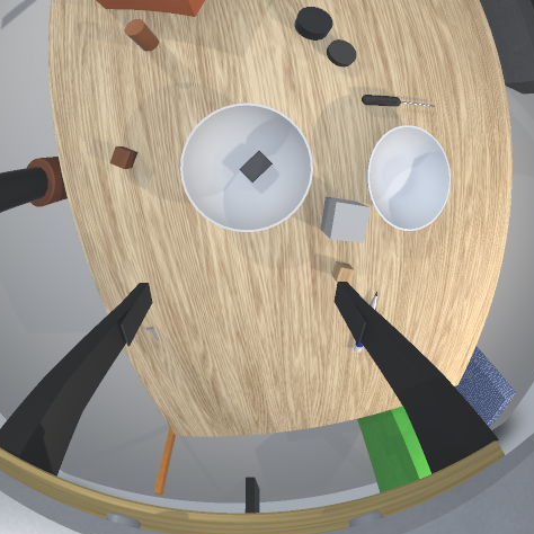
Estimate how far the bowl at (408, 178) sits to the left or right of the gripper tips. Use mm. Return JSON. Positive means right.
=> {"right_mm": 270}
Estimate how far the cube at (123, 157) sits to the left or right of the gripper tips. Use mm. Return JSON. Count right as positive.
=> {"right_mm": -172}
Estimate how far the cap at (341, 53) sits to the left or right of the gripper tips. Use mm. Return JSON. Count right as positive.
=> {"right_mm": 144}
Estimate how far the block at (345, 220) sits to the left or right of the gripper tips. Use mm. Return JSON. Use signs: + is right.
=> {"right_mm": 139}
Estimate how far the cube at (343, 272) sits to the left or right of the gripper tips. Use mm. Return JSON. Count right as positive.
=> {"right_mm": 159}
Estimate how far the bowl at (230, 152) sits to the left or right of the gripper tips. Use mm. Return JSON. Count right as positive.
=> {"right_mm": -18}
